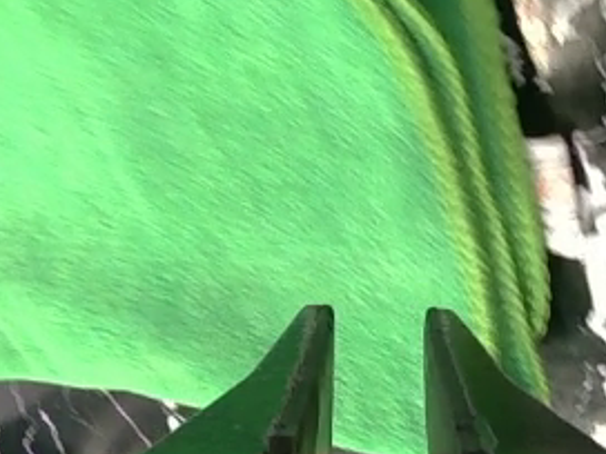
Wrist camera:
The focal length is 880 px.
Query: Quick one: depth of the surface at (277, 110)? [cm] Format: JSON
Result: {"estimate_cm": 18.3}
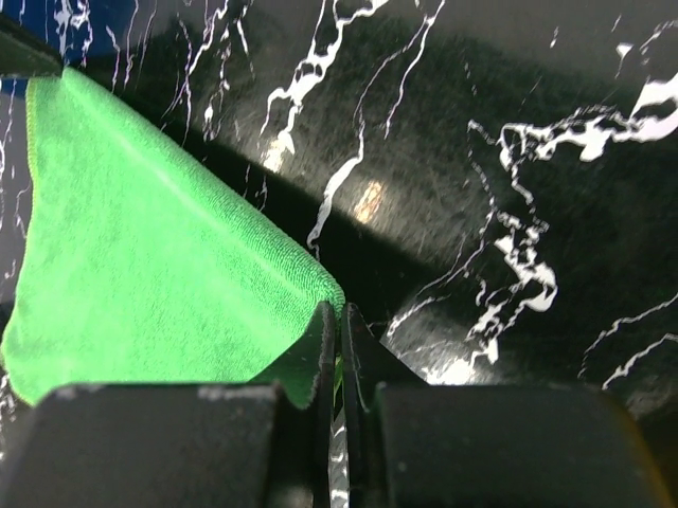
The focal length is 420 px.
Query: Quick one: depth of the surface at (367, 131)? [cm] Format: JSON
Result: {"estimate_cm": 18.5}
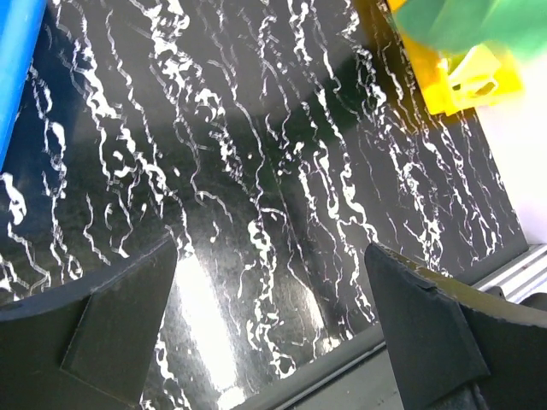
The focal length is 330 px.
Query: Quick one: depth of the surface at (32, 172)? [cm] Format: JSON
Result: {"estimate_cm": 35.1}
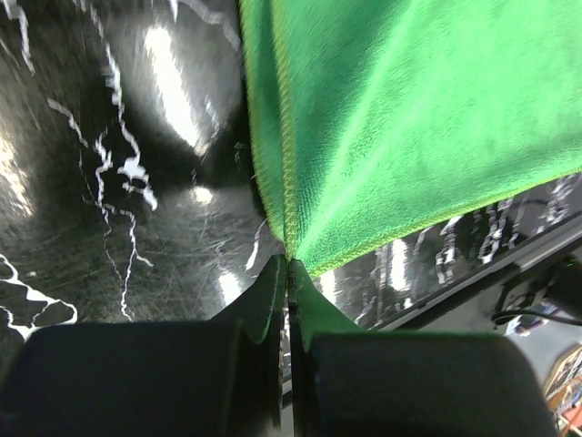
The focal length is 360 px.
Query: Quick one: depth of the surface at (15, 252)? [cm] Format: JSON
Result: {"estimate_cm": 14.7}
